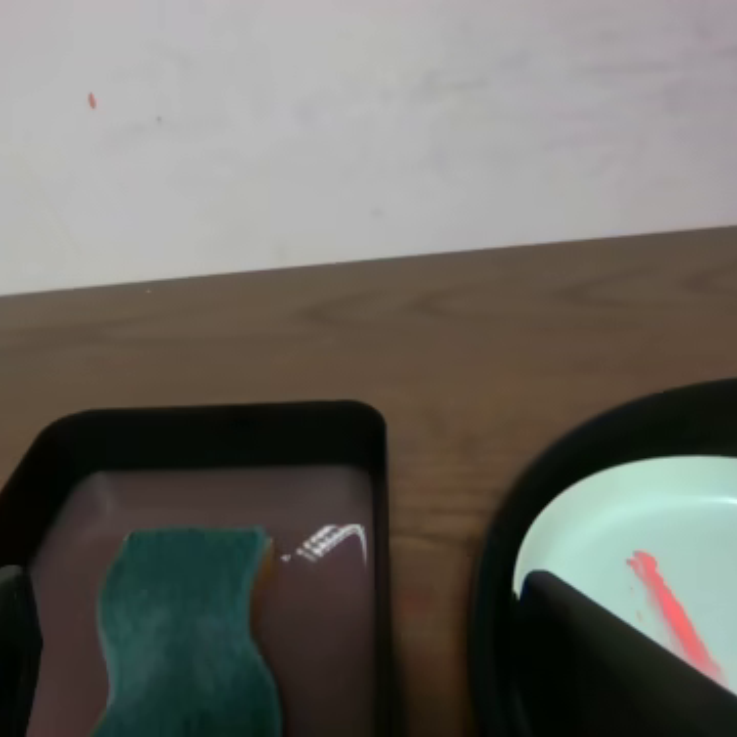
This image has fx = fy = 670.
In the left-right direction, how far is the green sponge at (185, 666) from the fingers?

1.3 inches left.

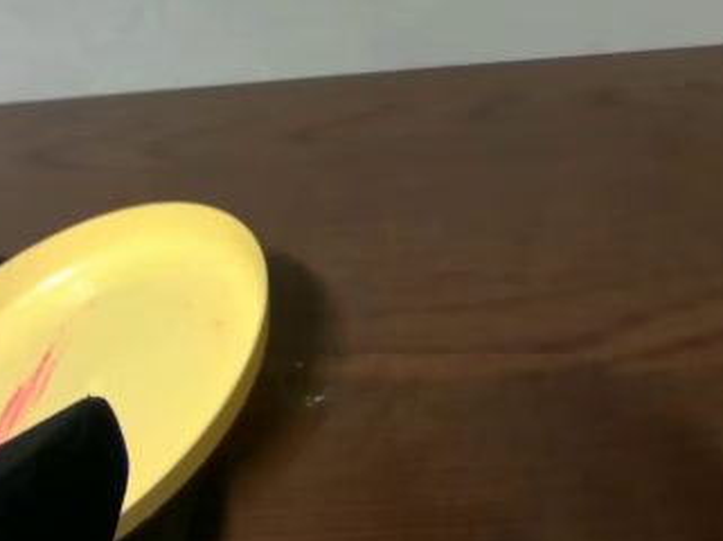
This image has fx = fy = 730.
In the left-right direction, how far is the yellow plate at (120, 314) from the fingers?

6.3 inches left.

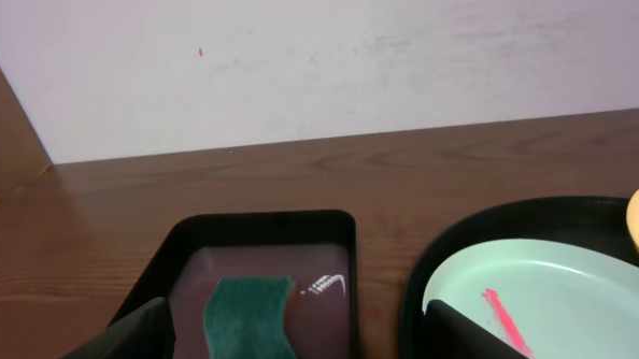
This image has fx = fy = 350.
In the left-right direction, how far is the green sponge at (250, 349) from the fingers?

1.3 inches left.

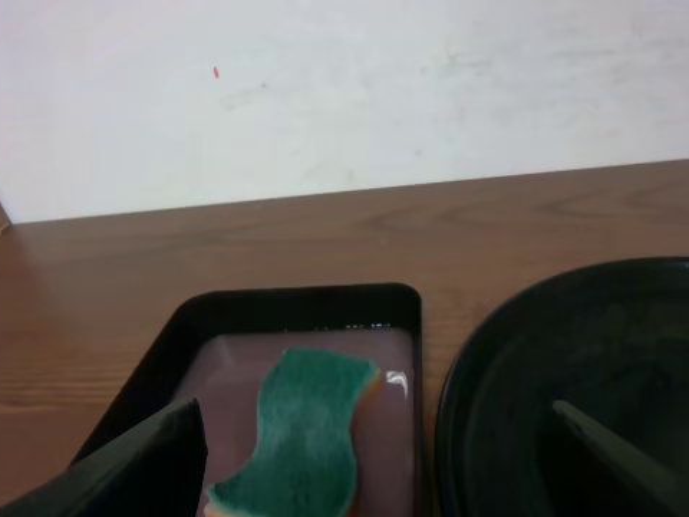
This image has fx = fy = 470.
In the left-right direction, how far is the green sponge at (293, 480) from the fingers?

1.6 inches left.

